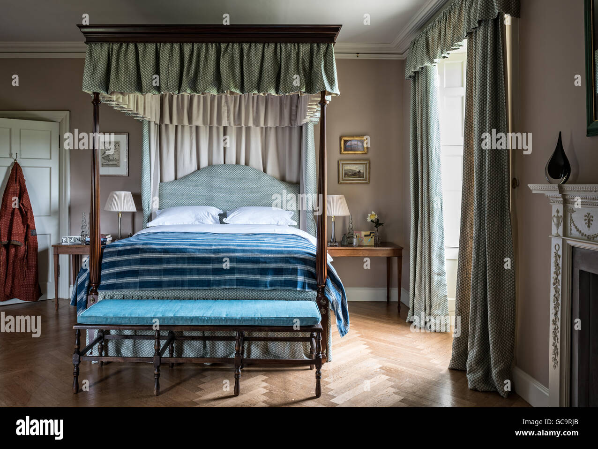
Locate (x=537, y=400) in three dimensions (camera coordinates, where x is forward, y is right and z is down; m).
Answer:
(2.55, 1.38, 1.02)

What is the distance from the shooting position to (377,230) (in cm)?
507

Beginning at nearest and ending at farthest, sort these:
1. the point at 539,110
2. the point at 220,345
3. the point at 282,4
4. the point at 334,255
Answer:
the point at 539,110 → the point at 220,345 → the point at 282,4 → the point at 334,255

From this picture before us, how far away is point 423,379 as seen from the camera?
118 inches

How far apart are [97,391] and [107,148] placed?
3.25 meters

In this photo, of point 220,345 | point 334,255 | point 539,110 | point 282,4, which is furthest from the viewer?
point 334,255

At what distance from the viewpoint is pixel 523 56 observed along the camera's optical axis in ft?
8.97

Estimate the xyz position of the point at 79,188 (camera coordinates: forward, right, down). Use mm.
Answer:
(5200, -2600, -422)

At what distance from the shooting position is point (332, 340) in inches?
150

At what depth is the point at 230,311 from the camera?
111 inches

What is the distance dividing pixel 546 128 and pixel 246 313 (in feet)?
6.84

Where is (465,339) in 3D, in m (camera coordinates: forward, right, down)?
(3.17, 1.20, 0.83)

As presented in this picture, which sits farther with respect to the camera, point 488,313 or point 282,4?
point 282,4

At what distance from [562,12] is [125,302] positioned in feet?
10.3

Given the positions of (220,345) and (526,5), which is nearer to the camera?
(526,5)

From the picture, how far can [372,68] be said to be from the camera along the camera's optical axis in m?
5.17

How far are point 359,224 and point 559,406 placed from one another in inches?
126

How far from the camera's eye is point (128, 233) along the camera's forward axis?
5.18 m

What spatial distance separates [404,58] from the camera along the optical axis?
5.11m

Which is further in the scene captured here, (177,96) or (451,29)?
(177,96)

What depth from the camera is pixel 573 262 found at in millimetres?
2197

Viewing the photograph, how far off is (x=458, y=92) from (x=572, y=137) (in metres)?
2.24

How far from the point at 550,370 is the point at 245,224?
9.60 feet
